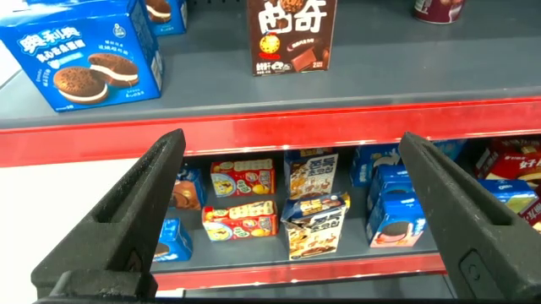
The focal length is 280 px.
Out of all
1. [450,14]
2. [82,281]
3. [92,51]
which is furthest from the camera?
[450,14]

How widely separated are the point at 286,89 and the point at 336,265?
449 millimetres

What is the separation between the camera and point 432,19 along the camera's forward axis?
414 millimetres

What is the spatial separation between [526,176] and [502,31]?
0.47 m

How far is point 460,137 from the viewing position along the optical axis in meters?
0.30

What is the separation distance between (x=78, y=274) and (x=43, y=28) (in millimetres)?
268

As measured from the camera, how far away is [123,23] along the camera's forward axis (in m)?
0.24

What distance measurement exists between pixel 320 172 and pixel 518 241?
0.55m

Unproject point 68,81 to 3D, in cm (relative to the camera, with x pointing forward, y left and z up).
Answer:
(27.7, 19.5, 7.3)

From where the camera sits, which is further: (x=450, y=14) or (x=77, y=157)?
(x=450, y=14)

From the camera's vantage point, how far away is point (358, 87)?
0.995ft

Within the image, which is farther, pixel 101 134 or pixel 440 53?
pixel 440 53

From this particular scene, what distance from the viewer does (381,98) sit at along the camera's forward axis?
0.945ft

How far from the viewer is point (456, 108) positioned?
0.939 feet

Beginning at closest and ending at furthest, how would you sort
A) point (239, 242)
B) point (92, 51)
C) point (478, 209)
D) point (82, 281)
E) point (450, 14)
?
point (82, 281), point (478, 209), point (92, 51), point (450, 14), point (239, 242)

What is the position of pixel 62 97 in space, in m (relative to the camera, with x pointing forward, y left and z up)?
(0.288, 0.209, 0.060)

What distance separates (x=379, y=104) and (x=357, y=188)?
0.47 metres

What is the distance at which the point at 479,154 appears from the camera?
27.80 inches

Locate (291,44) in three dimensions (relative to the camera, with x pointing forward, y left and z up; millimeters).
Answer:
(300, -26, 119)

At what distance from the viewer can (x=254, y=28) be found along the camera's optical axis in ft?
0.93

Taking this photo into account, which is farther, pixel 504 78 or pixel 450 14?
pixel 450 14

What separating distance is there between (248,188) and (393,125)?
1.518 feet

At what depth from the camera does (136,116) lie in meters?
0.29
